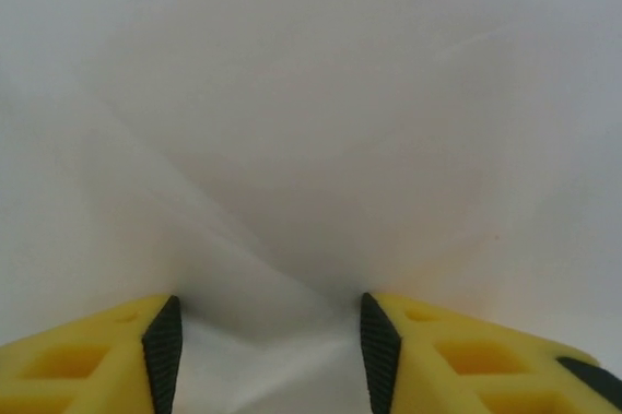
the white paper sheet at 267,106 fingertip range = 0.047 meters.
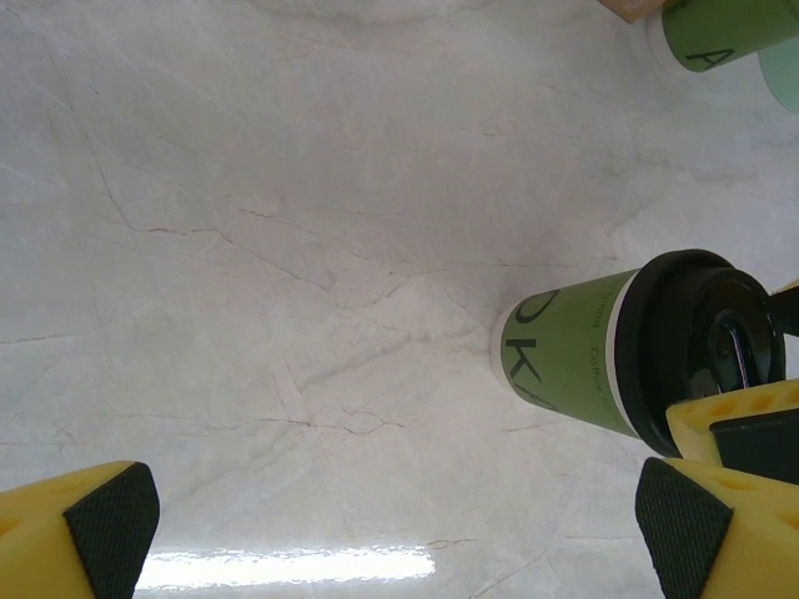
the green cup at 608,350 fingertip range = 0.136 meters.
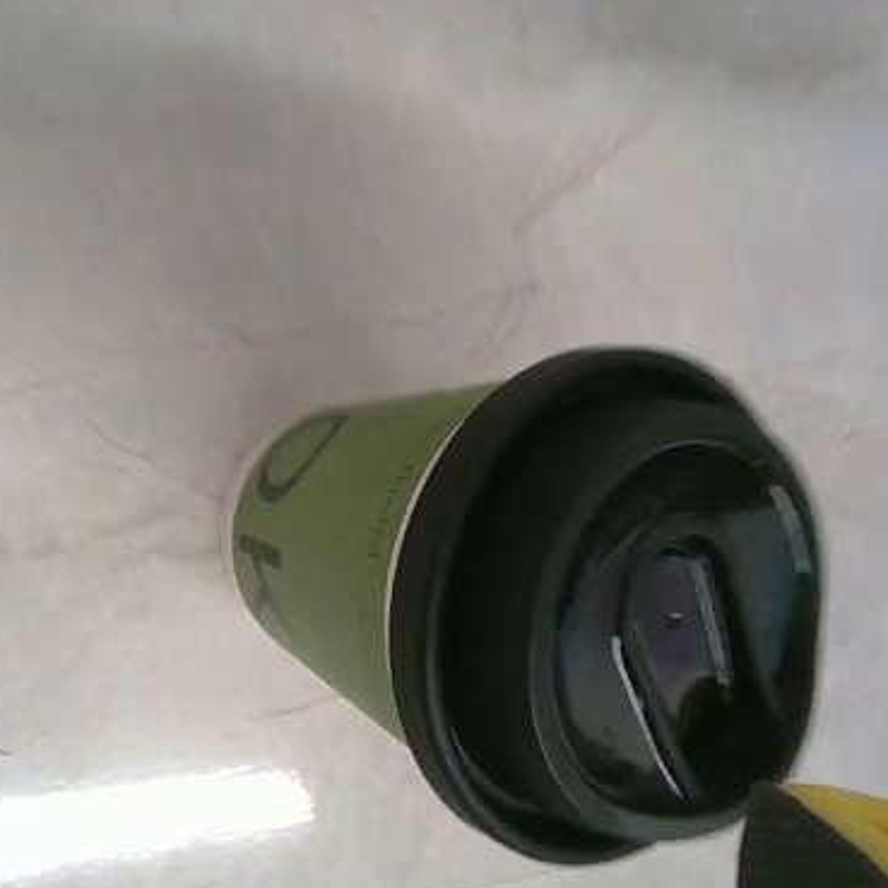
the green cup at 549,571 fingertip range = 0.056 meters.
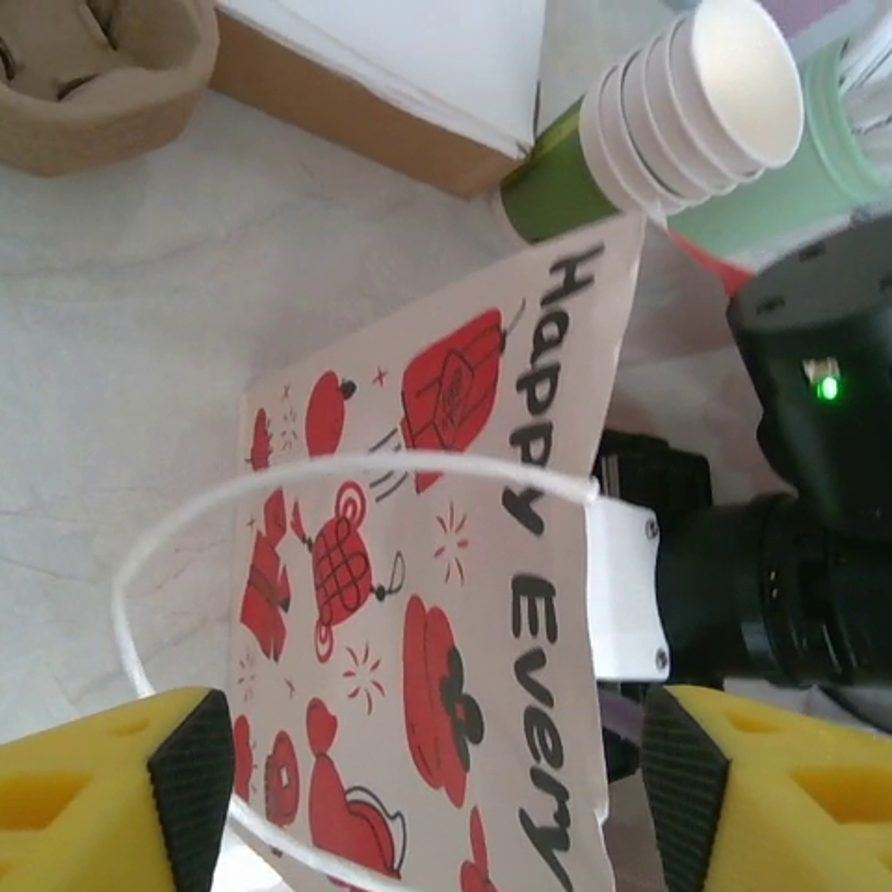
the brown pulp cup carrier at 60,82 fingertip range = 0.316 meters.
